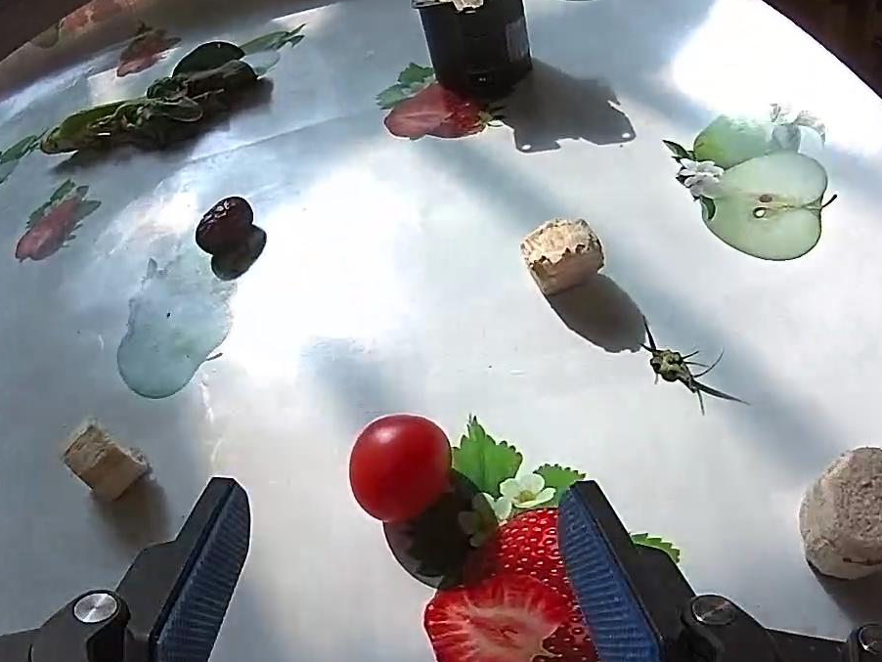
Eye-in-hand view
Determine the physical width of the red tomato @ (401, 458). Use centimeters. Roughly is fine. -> 3
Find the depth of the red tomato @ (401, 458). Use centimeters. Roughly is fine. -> 16
